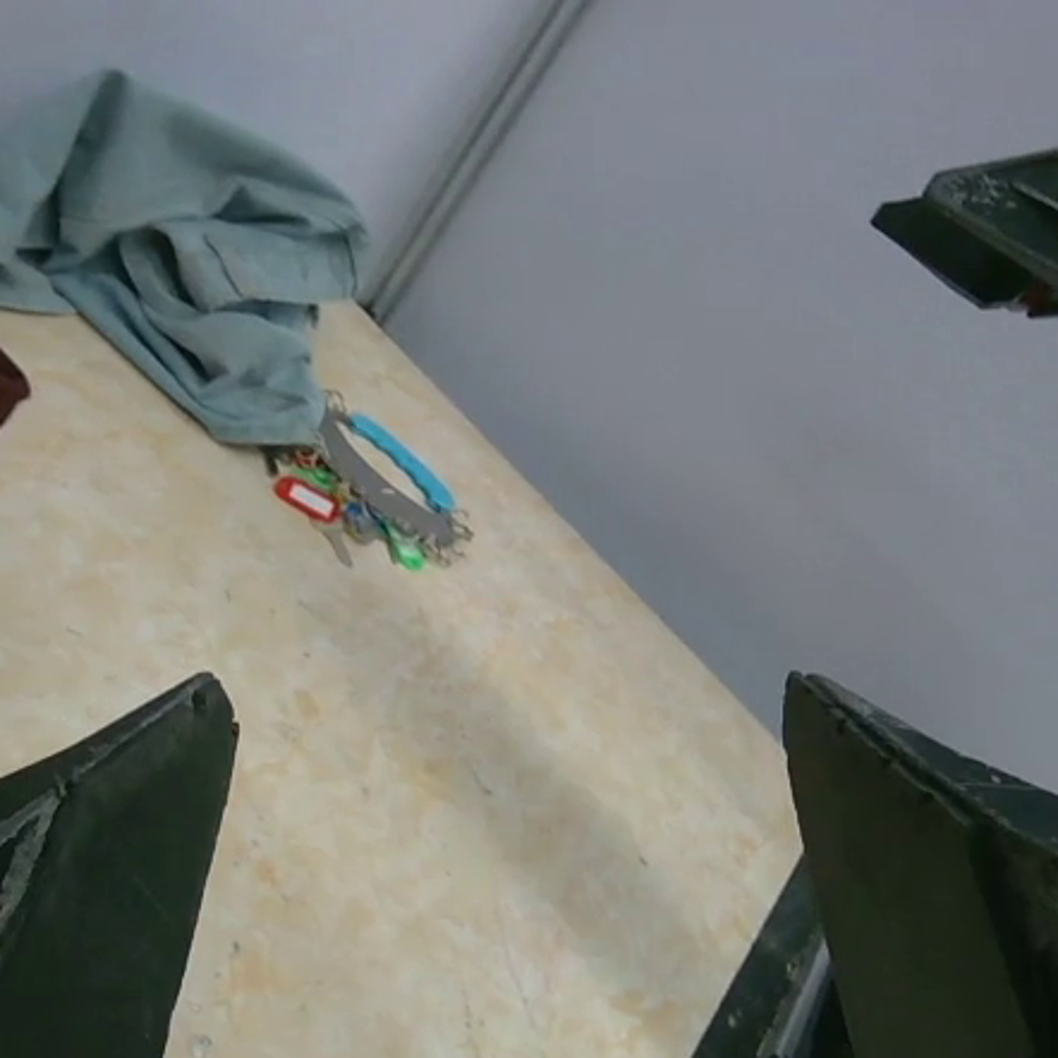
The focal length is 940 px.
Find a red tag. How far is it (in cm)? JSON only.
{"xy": [295, 491], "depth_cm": 64.8}
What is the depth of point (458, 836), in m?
0.514
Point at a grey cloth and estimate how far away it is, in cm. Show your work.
Position in the image: (125, 209)
Edges: (100, 329), (217, 118)
Apparent size = √((217 - 100)² + (329 - 118)²) = 241 px
Physical size ≈ 16.7 cm
Depth = focal length · physical size / apparent size = 940 · 16.7 / 241 = 65.1 cm
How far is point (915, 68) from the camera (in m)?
0.748
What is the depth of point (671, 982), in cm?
53.2
